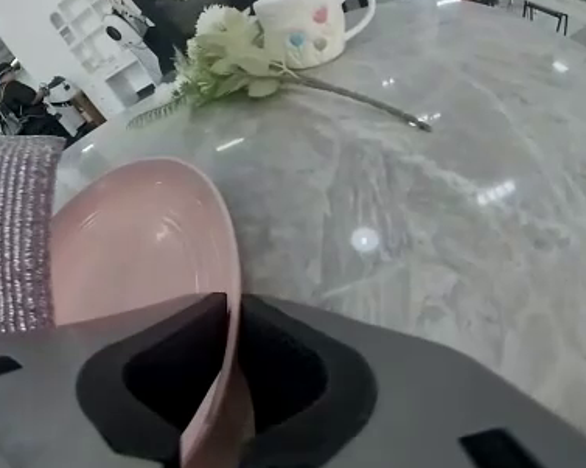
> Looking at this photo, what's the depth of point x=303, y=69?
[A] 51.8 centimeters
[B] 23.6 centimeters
B
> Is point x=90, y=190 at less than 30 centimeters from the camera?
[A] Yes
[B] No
A
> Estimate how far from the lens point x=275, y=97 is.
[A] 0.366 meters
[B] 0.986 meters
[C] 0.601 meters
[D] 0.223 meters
D
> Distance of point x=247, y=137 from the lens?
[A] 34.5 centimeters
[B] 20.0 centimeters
B
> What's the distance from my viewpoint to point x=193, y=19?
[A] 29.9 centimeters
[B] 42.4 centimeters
B
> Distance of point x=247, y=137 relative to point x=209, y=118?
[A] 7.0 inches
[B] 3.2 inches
B
